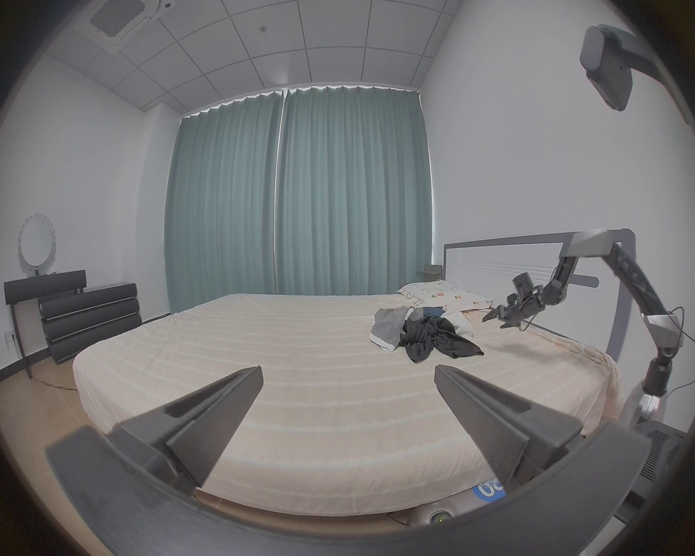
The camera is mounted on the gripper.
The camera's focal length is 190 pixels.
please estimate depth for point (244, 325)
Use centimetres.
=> 85 cm.
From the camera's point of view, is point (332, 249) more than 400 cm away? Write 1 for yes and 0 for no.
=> 0
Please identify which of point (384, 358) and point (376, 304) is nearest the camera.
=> That would be point (384, 358).
